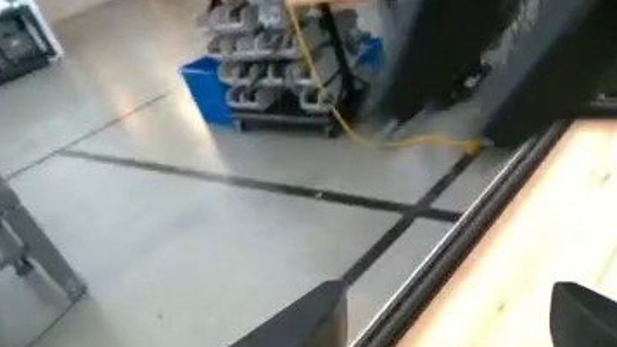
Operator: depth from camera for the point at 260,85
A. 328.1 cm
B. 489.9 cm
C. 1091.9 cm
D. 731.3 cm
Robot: A
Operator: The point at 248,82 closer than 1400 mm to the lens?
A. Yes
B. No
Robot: B
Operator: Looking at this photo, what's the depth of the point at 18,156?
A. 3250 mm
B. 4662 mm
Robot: B
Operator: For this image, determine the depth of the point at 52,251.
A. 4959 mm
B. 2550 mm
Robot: B
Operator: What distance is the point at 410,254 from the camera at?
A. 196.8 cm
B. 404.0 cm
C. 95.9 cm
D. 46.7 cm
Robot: A
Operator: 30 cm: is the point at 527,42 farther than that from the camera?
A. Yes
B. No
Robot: B
